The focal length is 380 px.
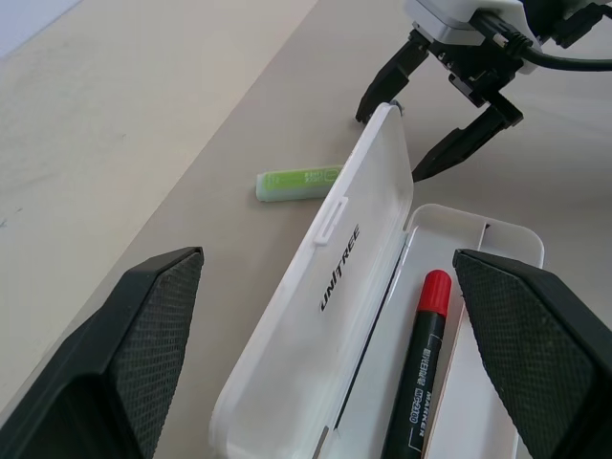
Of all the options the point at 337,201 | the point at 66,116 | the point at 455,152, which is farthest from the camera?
the point at 66,116

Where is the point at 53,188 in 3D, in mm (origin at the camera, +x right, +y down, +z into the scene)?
(-201, -34, 297)

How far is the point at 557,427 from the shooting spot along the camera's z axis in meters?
0.063

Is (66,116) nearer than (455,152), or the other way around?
(455,152)

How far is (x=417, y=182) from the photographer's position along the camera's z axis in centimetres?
26.5

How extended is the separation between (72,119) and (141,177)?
106 mm

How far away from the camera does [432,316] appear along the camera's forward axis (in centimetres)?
21.0

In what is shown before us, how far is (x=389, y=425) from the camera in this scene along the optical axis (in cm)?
19.4

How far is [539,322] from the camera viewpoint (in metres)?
0.067

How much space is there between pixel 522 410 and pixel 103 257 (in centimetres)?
26.6

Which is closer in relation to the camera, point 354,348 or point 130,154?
point 354,348

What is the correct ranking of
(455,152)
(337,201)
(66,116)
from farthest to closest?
1. (66,116)
2. (455,152)
3. (337,201)

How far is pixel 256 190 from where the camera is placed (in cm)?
29.2

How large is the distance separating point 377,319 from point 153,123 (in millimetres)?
249

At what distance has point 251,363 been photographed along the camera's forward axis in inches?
5.17

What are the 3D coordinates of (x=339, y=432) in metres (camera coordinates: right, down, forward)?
(0.018, 0.107, 0.199)

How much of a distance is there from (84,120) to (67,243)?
129 mm

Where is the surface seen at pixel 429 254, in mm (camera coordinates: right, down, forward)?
(82, 16, 250)

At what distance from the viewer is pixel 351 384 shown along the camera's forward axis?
21.6 centimetres

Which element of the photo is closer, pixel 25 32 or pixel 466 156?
pixel 466 156

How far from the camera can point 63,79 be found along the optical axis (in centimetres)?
36.7

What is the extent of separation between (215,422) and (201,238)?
170mm

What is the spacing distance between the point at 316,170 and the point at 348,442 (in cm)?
17.3
